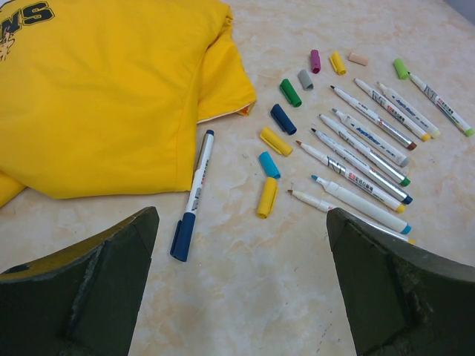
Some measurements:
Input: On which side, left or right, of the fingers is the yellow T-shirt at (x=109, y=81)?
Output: left
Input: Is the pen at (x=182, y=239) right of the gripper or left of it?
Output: left
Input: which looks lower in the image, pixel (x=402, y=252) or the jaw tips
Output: pixel (x=402, y=252)
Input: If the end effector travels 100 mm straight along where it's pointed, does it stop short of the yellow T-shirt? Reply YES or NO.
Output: YES
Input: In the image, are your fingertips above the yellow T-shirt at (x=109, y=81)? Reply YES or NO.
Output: NO
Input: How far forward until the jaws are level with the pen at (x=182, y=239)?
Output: 34 mm
